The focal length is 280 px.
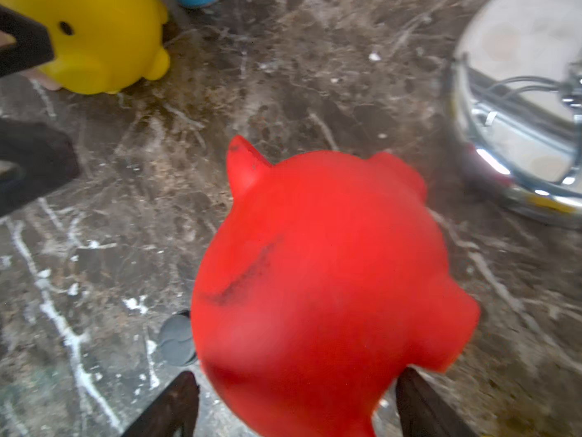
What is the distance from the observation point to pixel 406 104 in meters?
0.19

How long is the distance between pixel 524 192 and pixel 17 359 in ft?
1.30

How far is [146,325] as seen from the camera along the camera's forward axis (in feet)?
0.70

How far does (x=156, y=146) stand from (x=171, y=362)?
163mm

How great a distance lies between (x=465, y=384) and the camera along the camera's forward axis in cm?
14.9

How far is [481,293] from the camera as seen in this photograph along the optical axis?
0.15 metres

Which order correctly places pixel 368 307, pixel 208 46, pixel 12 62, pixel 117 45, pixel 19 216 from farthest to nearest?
1. pixel 19 216
2. pixel 208 46
3. pixel 117 45
4. pixel 12 62
5. pixel 368 307

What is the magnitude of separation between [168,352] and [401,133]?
0.708ft

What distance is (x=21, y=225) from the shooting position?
0.27 metres

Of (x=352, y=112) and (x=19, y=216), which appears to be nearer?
(x=352, y=112)

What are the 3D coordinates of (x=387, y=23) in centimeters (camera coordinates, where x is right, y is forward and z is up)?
(7.0, 20.4, 13.1)

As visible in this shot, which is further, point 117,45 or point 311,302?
point 117,45

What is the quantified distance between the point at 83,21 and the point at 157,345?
0.695ft

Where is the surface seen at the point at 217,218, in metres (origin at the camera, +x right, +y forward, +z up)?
(-0.055, 0.212, 0.000)

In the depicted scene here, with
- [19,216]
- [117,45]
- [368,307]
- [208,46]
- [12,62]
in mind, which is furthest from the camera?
[19,216]

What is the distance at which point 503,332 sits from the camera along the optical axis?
0.15 meters

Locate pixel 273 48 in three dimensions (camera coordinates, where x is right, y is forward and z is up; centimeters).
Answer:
(-1.4, 22.8, 12.7)

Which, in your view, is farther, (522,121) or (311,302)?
(522,121)

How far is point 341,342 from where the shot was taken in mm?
81

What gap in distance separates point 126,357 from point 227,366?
0.568 ft

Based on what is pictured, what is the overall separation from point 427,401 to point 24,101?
0.43 m

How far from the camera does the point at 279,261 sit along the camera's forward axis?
0.09 meters

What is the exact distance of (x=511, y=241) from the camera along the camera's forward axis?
0.512 ft
